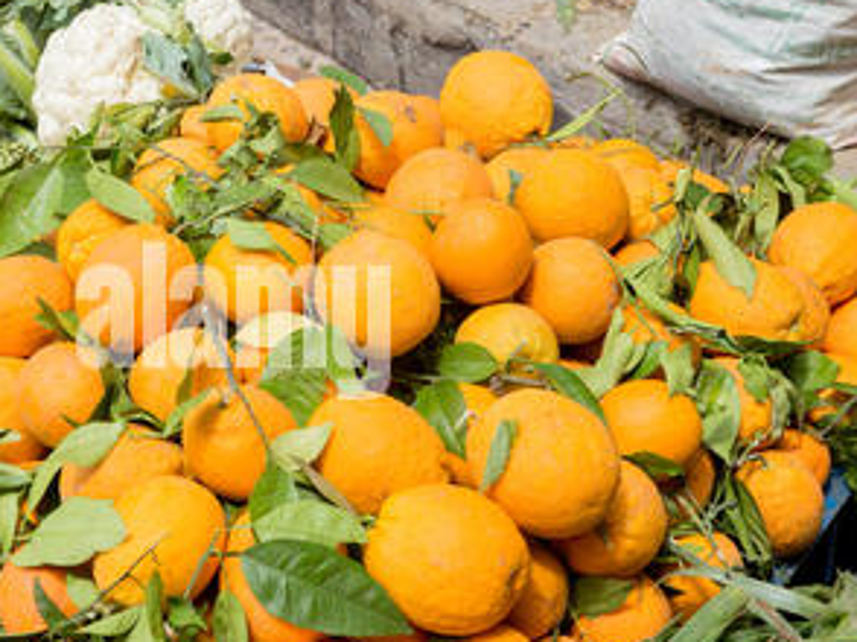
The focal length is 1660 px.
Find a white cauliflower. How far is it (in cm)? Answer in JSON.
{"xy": [91, 71], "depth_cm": 143.1}
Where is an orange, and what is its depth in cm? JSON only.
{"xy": [447, 558], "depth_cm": 76.8}
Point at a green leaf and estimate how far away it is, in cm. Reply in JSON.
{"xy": [319, 590], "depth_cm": 77.9}
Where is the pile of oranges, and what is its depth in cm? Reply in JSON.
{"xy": [386, 456], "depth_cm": 81.1}
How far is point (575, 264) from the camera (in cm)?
91.5
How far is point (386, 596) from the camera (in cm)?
78.2
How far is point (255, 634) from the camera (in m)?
0.797
